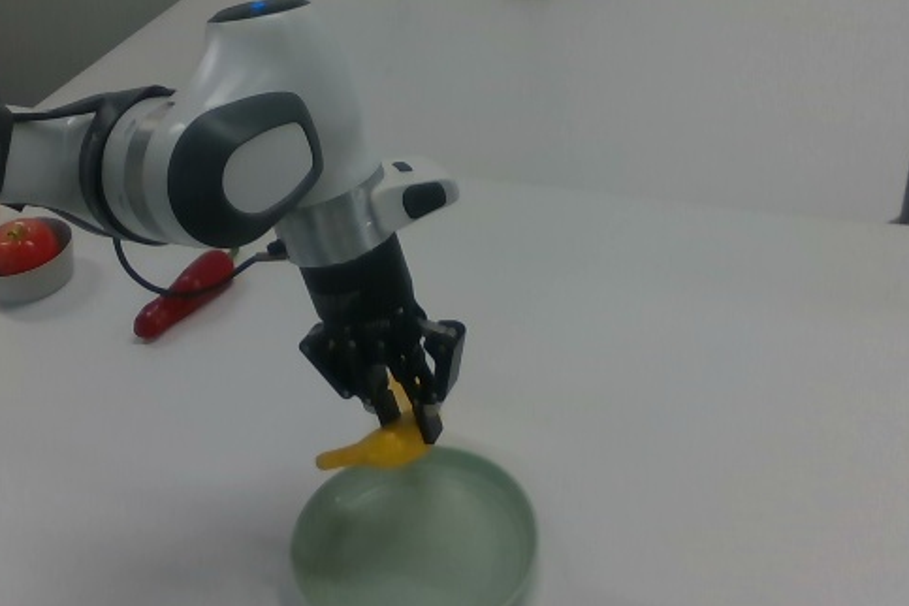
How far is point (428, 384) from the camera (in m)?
0.85
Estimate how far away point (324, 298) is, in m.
0.81
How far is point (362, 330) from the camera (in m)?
0.84
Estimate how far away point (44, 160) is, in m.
0.73
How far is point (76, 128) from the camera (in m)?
0.74
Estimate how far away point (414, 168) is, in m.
0.80
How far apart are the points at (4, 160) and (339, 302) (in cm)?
24.4
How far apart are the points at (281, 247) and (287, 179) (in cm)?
10.6
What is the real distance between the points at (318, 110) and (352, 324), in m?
0.16
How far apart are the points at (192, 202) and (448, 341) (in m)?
0.23
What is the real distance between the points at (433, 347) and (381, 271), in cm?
7.3
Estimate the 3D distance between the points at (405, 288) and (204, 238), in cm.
18.2
